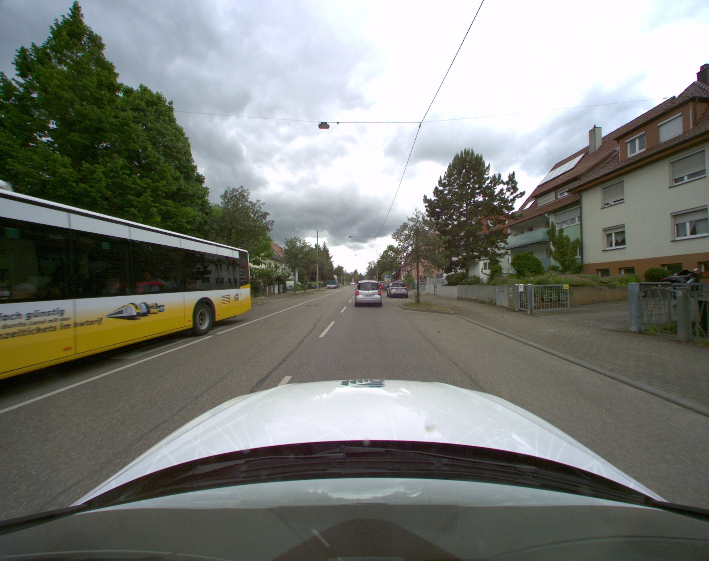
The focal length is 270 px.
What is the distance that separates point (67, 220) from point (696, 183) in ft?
78.2

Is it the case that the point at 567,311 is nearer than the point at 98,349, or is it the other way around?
the point at 98,349

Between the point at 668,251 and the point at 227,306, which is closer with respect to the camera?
the point at 227,306

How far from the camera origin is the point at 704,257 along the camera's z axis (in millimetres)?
13045

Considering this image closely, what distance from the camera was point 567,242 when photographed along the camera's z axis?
64.3ft

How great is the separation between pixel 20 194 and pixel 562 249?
85.0 ft

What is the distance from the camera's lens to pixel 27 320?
379 cm

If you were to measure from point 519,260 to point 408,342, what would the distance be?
17.0 metres

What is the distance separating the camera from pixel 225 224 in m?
15.7

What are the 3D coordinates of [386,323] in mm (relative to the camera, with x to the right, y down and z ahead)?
(986, 1616, 9676)

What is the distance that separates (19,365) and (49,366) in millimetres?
355

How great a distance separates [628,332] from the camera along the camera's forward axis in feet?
22.8

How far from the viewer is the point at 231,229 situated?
49.4 ft

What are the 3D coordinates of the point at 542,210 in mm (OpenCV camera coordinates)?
(17295, -6361, 25010)

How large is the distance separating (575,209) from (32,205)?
29202 millimetres

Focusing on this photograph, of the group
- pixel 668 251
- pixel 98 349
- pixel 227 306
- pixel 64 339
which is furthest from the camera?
pixel 668 251

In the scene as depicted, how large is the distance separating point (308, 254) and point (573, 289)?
2531 centimetres

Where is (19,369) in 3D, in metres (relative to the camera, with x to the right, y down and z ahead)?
(-4.69, 1.23, 3.66)

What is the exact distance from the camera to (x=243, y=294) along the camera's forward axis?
10371mm

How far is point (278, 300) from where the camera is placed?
75.3 ft

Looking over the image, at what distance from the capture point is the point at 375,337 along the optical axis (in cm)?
731

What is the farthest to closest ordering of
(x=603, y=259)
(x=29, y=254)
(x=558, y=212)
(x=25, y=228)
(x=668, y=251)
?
1. (x=558, y=212)
2. (x=603, y=259)
3. (x=668, y=251)
4. (x=29, y=254)
5. (x=25, y=228)

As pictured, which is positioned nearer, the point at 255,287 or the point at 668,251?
the point at 255,287
